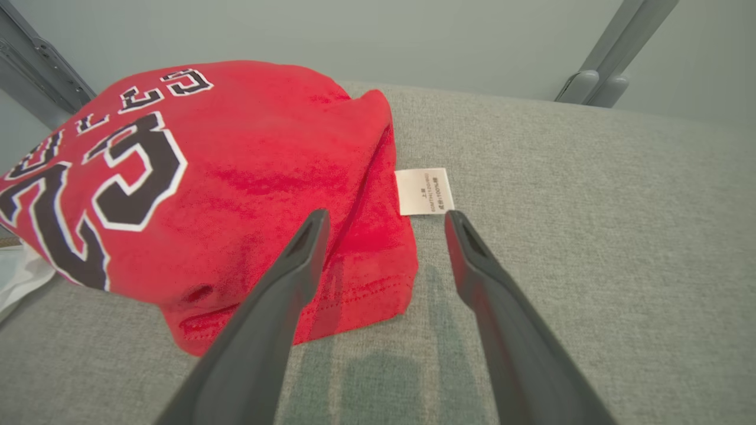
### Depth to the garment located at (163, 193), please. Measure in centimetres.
11.7 centimetres.

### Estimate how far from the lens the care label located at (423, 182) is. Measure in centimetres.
16.1 centimetres.

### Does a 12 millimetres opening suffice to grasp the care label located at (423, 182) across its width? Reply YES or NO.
NO.

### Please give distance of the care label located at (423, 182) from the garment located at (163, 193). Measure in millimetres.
123 millimetres.

